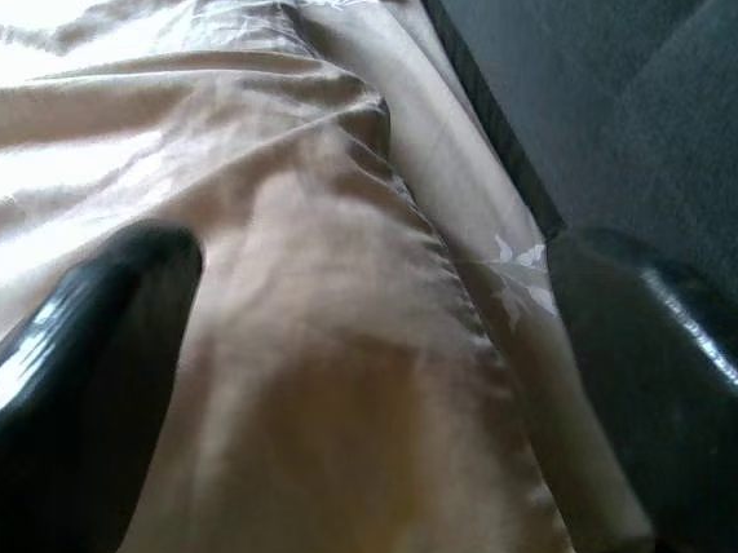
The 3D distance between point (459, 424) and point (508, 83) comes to 31.2 cm.
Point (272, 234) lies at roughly 17.7 cm from the camera.
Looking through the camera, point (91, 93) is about 24.2 cm away.
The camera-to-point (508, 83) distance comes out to 38.8 cm.
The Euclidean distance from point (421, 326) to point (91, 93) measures 19.7 cm.
